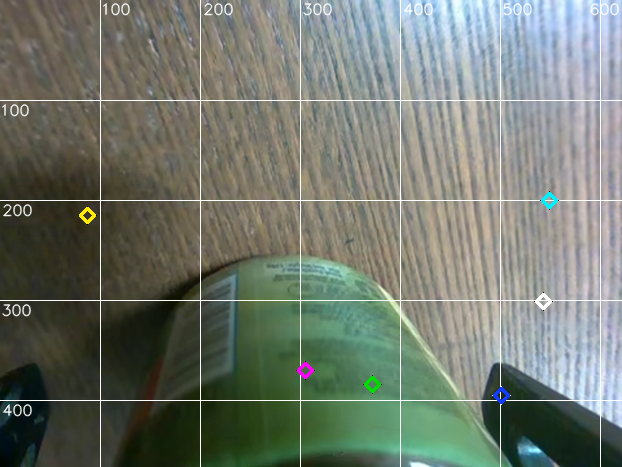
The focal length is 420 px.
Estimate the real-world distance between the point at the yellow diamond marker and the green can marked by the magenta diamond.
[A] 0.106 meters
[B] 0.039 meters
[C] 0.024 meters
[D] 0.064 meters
D
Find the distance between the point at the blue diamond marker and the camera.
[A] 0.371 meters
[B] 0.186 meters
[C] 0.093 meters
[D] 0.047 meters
C
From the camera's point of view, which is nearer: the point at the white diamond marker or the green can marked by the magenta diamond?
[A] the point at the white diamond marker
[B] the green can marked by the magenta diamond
B
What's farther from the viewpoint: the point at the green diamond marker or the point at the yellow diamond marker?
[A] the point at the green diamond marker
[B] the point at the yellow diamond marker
B
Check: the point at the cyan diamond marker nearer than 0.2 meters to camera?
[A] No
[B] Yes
B
